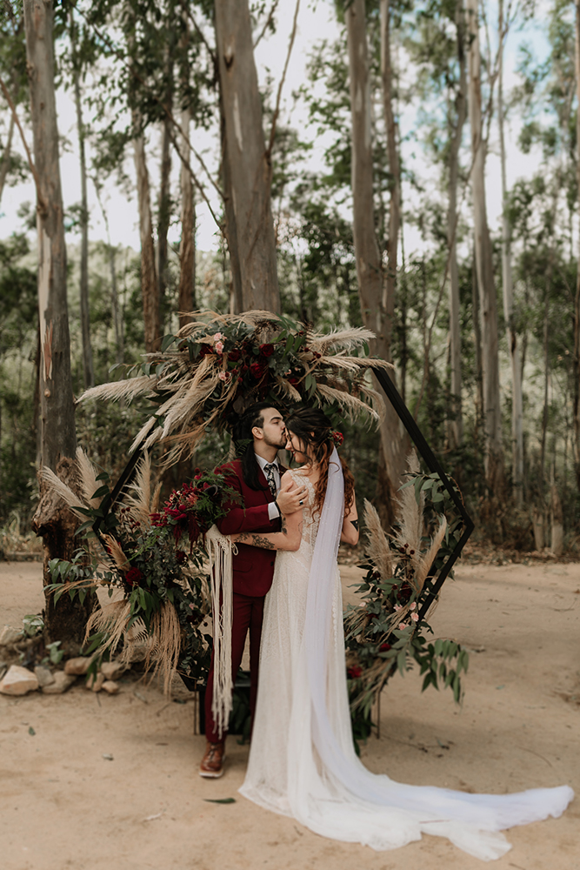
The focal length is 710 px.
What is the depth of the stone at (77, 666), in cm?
417.2
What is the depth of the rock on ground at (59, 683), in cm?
410.5
